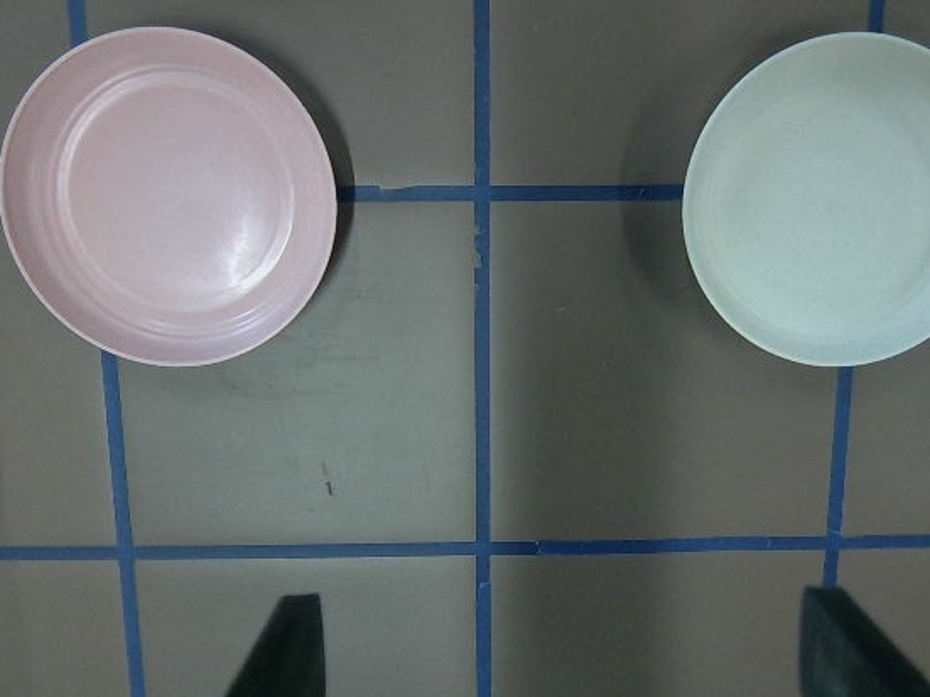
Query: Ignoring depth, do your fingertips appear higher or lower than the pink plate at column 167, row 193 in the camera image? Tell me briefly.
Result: The fingertips are lower in the camera image.
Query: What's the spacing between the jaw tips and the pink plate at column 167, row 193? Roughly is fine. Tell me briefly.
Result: The pink plate sits 42 centimeters from the gripper's fingertips.
